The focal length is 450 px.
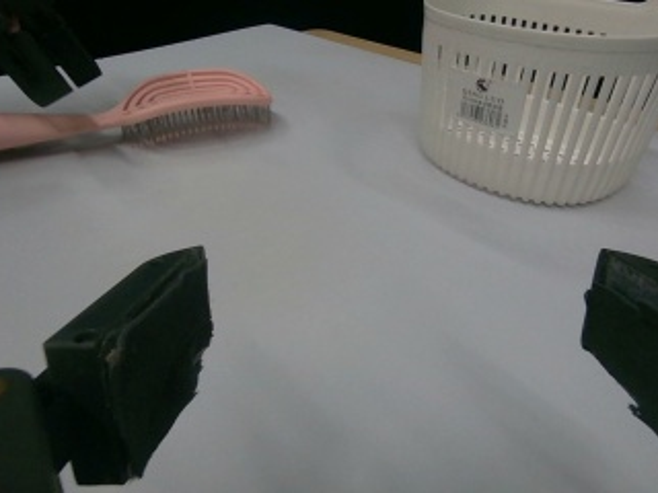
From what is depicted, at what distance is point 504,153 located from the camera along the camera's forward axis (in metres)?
0.260

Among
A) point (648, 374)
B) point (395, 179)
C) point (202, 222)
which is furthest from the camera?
point (395, 179)

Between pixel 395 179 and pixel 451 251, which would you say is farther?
pixel 395 179

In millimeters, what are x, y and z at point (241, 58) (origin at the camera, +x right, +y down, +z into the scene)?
(-104, -225, 538)

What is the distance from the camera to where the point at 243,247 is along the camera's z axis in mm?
251

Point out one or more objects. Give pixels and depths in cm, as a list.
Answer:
- small label (484, 101): 25.2 cm

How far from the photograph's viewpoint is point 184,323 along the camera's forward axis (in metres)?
0.080

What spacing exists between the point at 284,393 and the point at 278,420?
0.038 feet

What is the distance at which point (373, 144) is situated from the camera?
0.348 m

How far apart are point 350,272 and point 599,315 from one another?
0.154 metres

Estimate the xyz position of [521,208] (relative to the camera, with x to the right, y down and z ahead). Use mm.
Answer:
(120, -24, 272)

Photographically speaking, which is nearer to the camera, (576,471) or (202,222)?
(576,471)

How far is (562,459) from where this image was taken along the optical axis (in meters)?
0.151

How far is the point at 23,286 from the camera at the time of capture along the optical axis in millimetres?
233

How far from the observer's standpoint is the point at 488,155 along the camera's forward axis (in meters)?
0.268

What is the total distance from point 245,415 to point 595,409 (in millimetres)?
133

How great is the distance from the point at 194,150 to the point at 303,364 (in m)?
0.221

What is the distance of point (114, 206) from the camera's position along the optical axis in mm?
290
